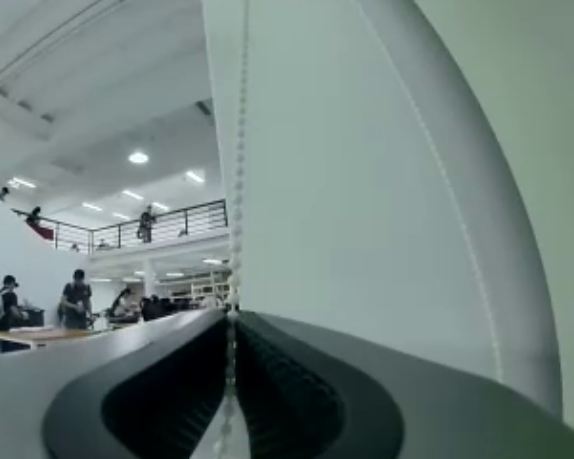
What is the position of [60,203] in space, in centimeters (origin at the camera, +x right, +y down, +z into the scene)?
(-371.1, -30.6, 388.5)

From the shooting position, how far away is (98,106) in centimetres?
173.0

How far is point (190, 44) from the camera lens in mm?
1520

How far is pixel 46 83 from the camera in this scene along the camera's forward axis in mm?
1418

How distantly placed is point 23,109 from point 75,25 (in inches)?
37.95

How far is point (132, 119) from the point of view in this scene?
5.719ft

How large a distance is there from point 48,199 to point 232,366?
544.0 cm

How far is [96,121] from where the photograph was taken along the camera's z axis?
1.743 meters

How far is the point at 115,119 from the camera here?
1.722 metres

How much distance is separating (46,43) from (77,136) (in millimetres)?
784

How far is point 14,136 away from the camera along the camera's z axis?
1.750 meters

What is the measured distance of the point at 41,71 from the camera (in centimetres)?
130.8

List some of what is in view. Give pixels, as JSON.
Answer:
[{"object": "bead chain", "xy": [242, 79]}]

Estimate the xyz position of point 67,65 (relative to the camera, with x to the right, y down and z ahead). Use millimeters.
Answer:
(-1415, -1036, 1352)
